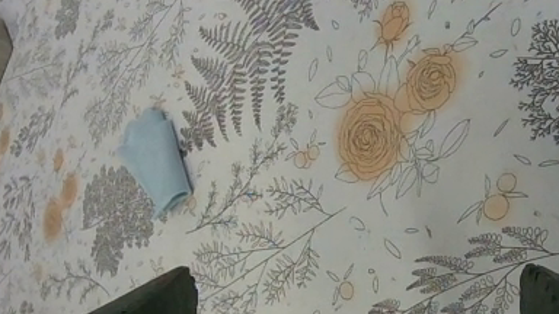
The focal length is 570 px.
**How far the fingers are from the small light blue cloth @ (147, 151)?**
Approximately 12 inches

